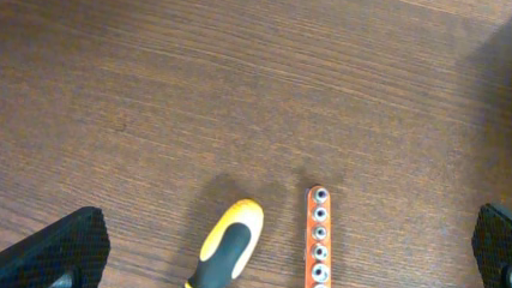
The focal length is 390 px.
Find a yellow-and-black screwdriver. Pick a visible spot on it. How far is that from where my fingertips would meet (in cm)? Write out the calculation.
Where the fingertips would meet: at (290, 226), depth ≈ 9.5 cm
Yellow-and-black screwdriver: at (233, 238), depth ≈ 24.8 cm
Ahead = object depth - fingertip depth = 24.8 - 9.5 = 15.3 cm
Right of the fingertips ≈ -3.8 cm
Down from the fingertips ≈ 6.2 cm
Distance = sqrt(ahead^2 + right^2 + down^2) = sqrt(15.3^2 + (-3.8)^2 + 6.2^2) = 16.9 cm
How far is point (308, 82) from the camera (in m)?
0.32
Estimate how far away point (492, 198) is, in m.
0.30
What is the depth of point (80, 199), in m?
0.27
